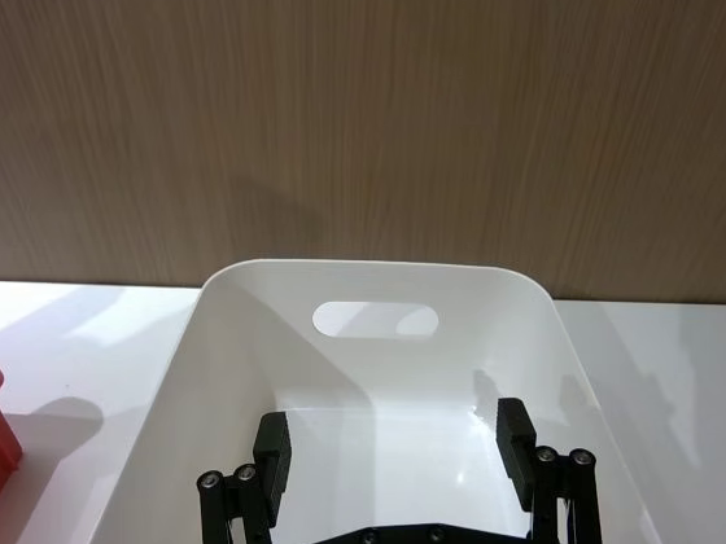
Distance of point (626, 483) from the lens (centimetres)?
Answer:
19.5 cm
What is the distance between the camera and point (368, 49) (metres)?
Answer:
0.341 m
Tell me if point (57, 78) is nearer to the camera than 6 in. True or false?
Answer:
False
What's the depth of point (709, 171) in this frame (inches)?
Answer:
15.2 in
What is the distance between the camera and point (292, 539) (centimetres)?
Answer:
29.4 cm
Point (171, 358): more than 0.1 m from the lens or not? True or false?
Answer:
True
